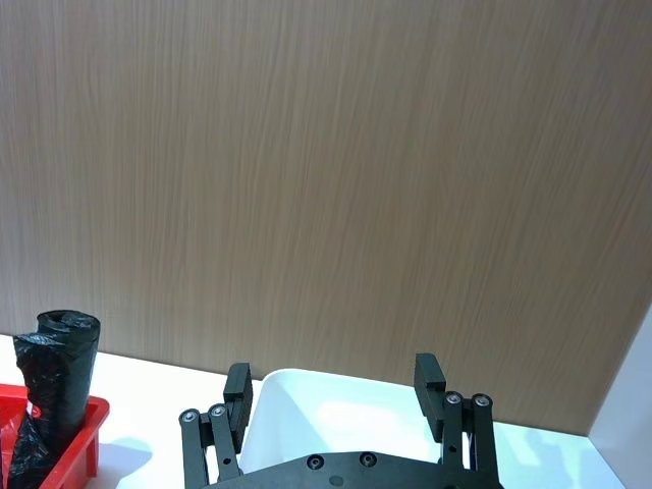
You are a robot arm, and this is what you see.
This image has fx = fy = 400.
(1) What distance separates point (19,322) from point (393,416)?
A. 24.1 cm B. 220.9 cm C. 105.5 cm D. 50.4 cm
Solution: D
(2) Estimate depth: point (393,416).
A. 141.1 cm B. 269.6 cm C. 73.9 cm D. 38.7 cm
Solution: D
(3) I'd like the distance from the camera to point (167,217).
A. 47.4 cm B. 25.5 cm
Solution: A
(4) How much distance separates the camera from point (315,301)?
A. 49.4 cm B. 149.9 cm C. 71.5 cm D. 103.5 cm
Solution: A
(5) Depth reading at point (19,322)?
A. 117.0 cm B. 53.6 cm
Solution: B
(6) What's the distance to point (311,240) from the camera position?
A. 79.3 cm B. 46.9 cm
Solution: B
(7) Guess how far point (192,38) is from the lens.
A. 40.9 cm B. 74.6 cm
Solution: A
